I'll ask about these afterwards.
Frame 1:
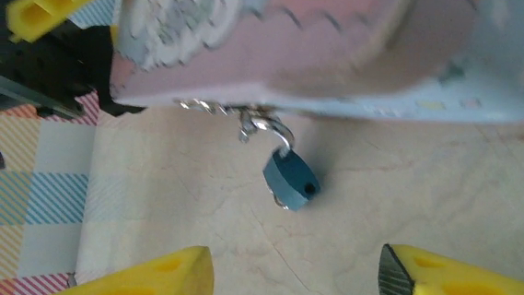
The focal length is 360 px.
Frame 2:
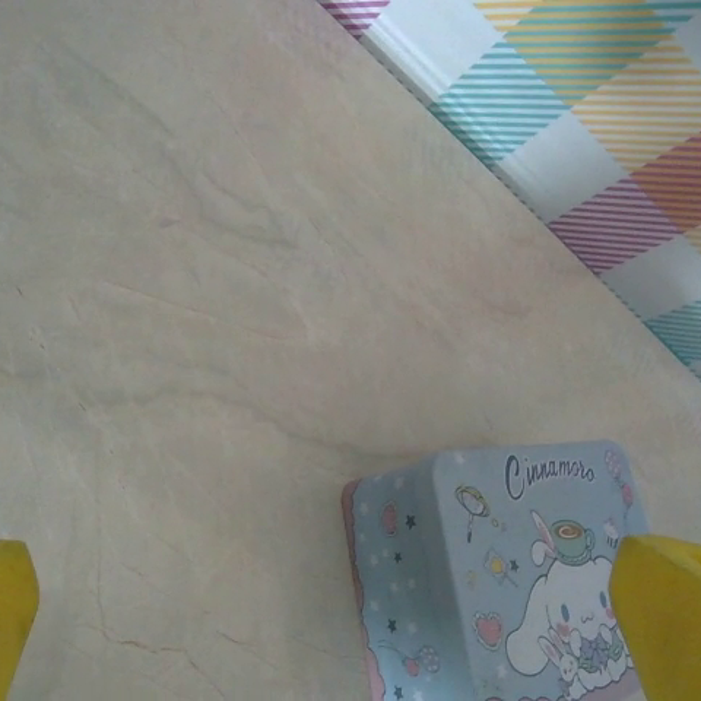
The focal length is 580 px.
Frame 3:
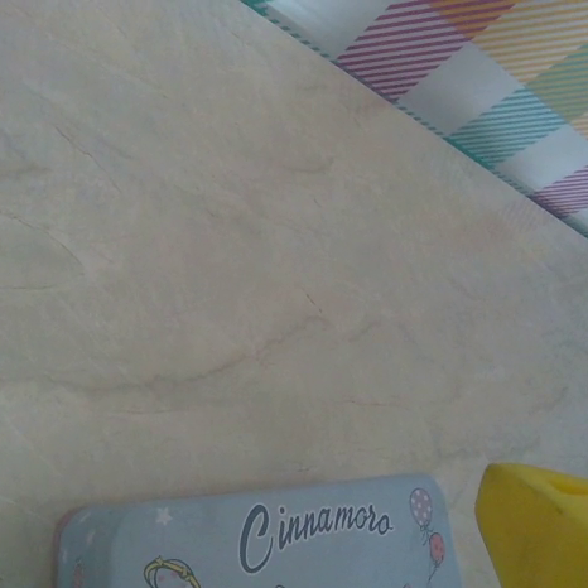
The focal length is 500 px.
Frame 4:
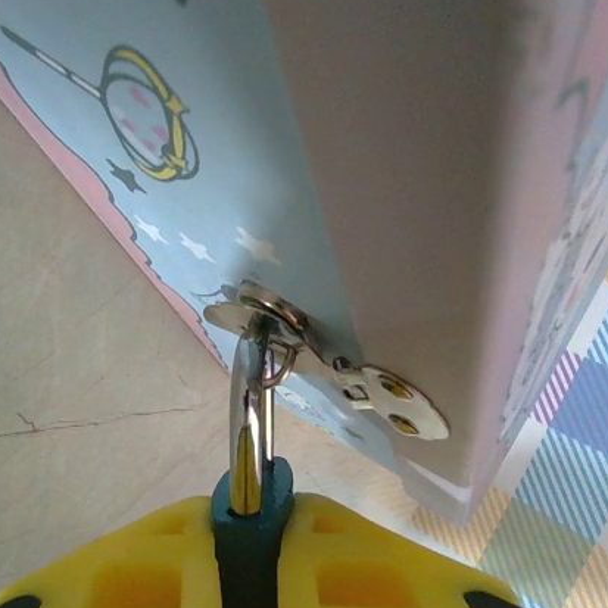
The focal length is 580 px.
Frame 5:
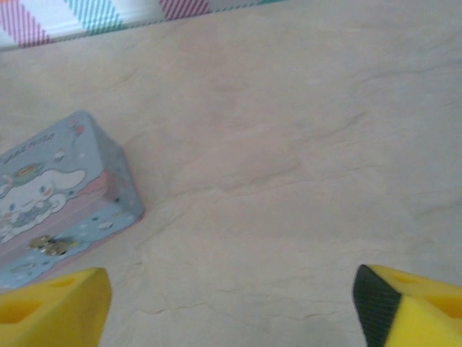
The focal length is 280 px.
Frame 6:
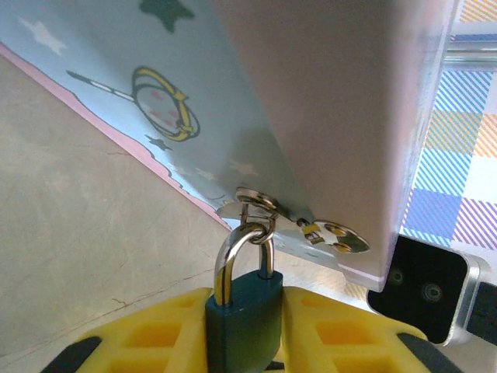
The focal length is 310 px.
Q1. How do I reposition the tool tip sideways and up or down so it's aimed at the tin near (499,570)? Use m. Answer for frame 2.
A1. 0.084 m right; 0.133 m down

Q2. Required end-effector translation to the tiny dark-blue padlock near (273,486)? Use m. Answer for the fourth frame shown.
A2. 0.004 m right; 0.012 m up; 0.004 m back

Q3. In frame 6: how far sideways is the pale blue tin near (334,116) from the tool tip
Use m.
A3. 0.012 m right

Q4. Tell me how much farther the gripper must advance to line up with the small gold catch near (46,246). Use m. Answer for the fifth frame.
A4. 0.148 m

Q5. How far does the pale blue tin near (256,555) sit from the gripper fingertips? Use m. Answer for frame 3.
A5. 0.104 m

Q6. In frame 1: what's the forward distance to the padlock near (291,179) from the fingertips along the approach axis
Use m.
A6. 0.056 m

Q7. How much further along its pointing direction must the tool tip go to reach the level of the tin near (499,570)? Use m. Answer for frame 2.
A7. 0.124 m

